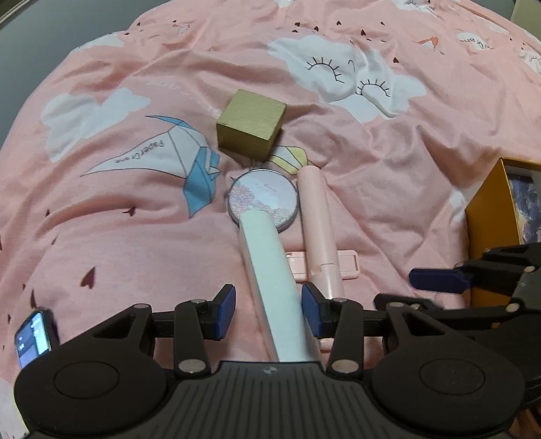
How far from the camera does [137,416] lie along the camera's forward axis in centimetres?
3.8

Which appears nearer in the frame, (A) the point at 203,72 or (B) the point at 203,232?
(B) the point at 203,232

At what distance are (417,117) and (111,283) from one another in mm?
382

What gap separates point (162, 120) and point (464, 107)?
1.280 feet

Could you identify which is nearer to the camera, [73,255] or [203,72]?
[73,255]

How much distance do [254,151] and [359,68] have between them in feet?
0.793

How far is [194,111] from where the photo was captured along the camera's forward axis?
277mm

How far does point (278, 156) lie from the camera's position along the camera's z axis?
11.57 inches

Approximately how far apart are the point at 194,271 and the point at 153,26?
23.23 inches

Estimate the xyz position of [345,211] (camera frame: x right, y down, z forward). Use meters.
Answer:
(0.081, -0.009, 0.275)

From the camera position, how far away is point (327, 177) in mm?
298

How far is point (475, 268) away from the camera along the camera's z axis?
136 mm

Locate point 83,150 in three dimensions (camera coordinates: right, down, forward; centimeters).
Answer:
(-16.9, -6.4, 18.8)

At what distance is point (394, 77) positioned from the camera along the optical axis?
33.8 centimetres

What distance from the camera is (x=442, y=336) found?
6.3cm

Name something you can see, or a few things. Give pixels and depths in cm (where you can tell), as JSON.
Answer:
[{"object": "round compact", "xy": [263, 198], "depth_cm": 26.8}, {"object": "white tube", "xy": [272, 274]}]

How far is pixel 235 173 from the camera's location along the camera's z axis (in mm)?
283

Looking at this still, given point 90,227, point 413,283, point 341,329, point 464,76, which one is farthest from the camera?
point 464,76
